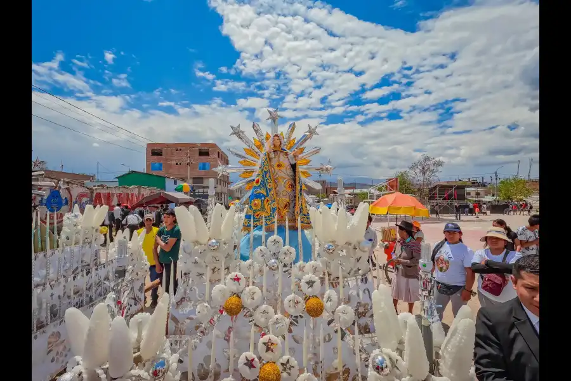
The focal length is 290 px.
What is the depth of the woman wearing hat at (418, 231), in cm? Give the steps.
Opposite edges: (414, 220), (420, 242)
Real size ≈ 33.2 cm
Apparent size = √((420 - 414)² + (242 - 220)²) = 23 px
Depth = focal length × real size / apparent size = 290 × 33.2 / 23 = 418.6 cm
